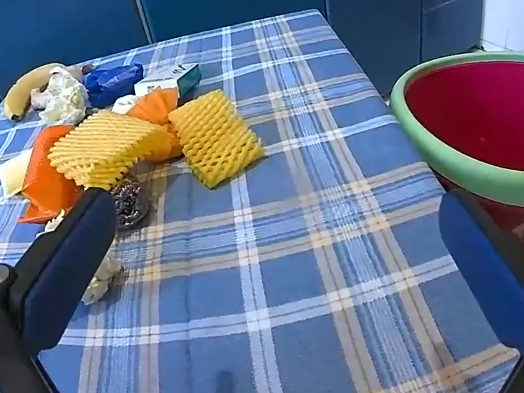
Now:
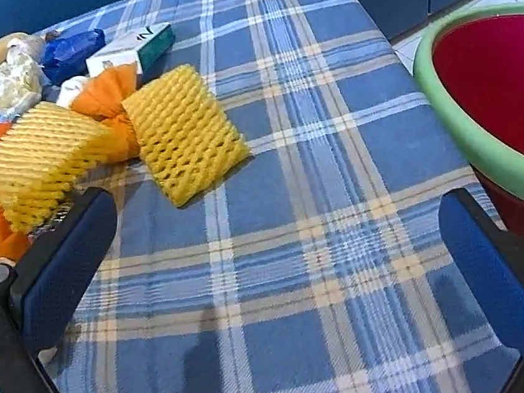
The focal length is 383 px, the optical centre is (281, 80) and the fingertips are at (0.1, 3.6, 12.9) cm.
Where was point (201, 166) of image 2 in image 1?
[229, 159]
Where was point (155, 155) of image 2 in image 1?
[194, 151]
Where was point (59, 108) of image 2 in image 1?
[119, 114]
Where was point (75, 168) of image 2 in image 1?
[138, 153]
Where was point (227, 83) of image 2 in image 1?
[245, 109]
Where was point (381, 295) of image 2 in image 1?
[358, 240]
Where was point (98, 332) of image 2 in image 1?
[144, 274]
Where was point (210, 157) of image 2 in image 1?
[236, 153]
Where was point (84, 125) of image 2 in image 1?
[145, 124]
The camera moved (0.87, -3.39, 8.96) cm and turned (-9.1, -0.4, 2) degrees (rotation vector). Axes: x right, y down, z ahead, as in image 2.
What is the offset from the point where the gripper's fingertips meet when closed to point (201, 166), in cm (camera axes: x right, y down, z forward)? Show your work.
Match in image 1: (229, 159)
Lens distortion: small
With the camera's turn undone = (229, 159) rotated by (9.1, 0.4, -2) degrees = (234, 99)
Parallax in y = 99 - 166 = -67 px
Pixels from centre = 99 - 80 = 19 px
Depth = (focal length * move down - pixels from centre * move ahead) / parallax = (383 * (-3.39) - 19 * 8.96) / (-67) = (-1298.37 - 170.24) / (-67) = -1468.61 / (-67) = 21.9 cm
Right of the camera: about -4.7 cm
Down from the camera: about 5.1 cm
From the fingertips = (right, down, depth) - fingertips = (-4.7, 5.1, 21.9) - (0.1, 3.6, 12.9) = (-4.8, 1.5, 9.0) cm
Would closing now pinch that exact spot? no
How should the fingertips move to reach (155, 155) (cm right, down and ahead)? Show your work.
Match in image 1: (194, 151)
Lens distortion: small
With the camera's turn undone = (194, 151) rotated by (9.1, 0.4, -2) degrees = (200, 92)
Parallax in y = 92 - 155 = -63 px
Pixels from centre = 92 - 80 = 12 px
Depth = (focal length * move down - pixels from centre * move ahead) / parallax = (383 * (-3.39) - 12 * 8.96) / (-63) = (-1298.37 - 107.52) / (-63) = -1405.89 / (-63) = 22.3 cm
Right of the camera: about -7.8 cm
Down from the camera: about 4.6 cm
From the fingertips = (right, down, depth) - fingertips = (-7.8, 4.6, 22.3) - (0.1, 3.6, 12.9) = (-7.9, 1.0, 9.4) cm
Would closing now pinch that exact spot? no
